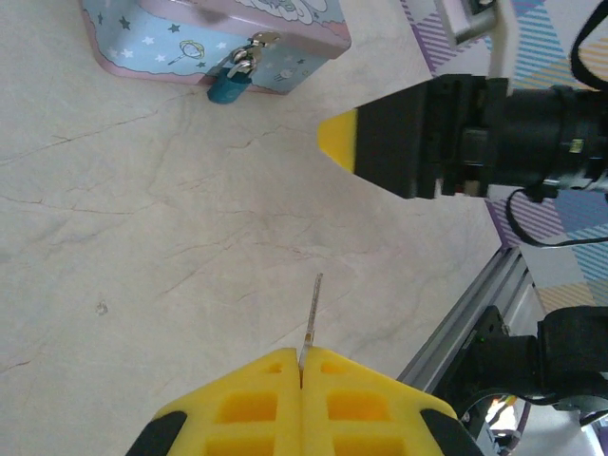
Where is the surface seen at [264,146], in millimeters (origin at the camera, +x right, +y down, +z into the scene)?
(-28, -67, 302)

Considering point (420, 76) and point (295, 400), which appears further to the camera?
point (420, 76)

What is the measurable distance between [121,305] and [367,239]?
23.2 centimetres

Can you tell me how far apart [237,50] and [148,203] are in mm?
116

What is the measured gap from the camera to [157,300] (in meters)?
0.210

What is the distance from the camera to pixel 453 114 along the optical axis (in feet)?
0.611

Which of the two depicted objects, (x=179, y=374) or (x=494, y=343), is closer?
(x=179, y=374)

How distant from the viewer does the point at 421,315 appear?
0.390 m

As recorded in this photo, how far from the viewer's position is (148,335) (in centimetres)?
20.2

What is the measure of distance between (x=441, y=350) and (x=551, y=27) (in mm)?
515

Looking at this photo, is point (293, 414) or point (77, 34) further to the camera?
point (77, 34)

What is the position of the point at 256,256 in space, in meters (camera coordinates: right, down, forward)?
(-0.030, 0.019, 0.266)

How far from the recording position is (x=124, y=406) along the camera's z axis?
0.606 feet

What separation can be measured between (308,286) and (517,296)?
0.458 m

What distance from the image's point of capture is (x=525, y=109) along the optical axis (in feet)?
0.641

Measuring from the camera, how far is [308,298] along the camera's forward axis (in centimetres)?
28.8

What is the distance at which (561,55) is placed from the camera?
21.94 inches
